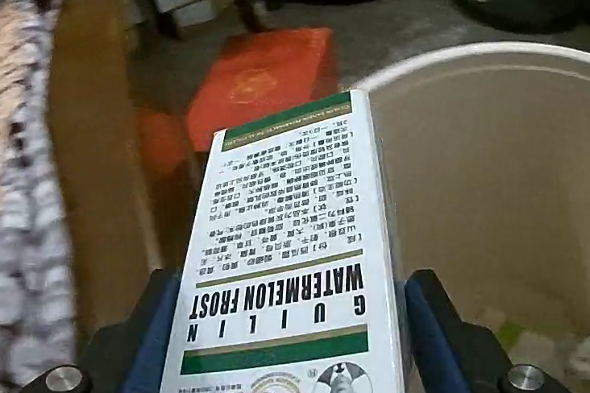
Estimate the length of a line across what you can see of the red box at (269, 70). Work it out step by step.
True size ≈ 28.5 cm
Endpoints: (188, 108), (332, 42)
Size in pixels = √((332 − 188)² + (108 − 42)²) = 158 px
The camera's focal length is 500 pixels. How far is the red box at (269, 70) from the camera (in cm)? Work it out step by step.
Distance = focal length × true size ÷ size in pixels = 500 × 28.5 ÷ 158 = 90.2 cm
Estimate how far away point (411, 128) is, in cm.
28.4
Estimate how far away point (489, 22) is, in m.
0.992
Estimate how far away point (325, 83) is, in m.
0.879
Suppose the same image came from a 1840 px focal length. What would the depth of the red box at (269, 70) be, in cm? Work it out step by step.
Distance = focal length × true size ÷ size in pixels = 1840 × 28.5 ÷ 158 = 331.9 cm
